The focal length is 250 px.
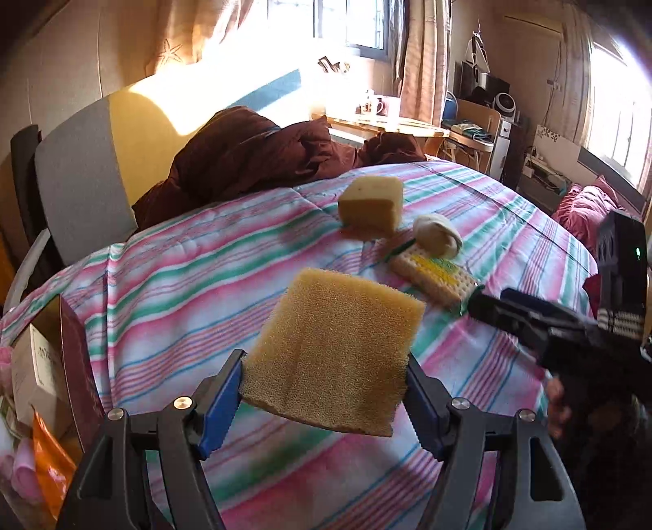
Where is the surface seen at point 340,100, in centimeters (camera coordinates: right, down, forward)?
(10.5, -95.0, 103.2)

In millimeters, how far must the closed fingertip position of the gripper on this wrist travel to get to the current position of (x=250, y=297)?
125

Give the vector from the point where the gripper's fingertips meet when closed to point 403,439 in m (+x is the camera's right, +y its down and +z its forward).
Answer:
(0.056, 0.069, 0.008)

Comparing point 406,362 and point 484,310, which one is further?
point 484,310

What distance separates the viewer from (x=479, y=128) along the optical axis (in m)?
1.35

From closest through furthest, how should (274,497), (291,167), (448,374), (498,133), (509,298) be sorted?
(274,497), (448,374), (509,298), (291,167), (498,133)

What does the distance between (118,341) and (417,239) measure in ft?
1.14

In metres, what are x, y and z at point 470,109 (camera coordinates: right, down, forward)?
(1.259, -1.474, 1.424)

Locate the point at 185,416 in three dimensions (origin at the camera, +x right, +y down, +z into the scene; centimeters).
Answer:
(-4.4, 4.2, 6.4)

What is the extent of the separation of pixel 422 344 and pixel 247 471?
0.17 meters

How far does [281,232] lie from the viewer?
12.41 inches

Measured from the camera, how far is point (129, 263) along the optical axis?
270 millimetres

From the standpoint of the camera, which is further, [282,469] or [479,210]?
[479,210]

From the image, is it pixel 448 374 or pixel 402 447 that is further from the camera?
pixel 448 374

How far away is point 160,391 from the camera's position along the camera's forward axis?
15.4 cm

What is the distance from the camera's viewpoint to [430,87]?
110.0cm

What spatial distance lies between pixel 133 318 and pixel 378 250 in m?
0.28

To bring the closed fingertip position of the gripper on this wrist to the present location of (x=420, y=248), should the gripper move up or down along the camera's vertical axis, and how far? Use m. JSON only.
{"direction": "up", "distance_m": 0.077}

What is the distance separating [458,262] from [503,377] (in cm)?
15.9

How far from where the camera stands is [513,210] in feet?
1.33

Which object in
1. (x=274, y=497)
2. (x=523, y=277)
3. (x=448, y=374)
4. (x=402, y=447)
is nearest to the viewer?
(x=274, y=497)

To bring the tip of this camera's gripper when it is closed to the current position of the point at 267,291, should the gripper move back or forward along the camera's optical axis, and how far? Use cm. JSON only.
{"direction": "forward", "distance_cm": 11.0}

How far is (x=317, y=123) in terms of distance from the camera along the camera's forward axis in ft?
1.22

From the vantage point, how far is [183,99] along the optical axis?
588 mm

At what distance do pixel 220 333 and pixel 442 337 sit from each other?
0.20m

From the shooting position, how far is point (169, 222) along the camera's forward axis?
342 mm

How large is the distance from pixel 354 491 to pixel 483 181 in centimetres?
70.9
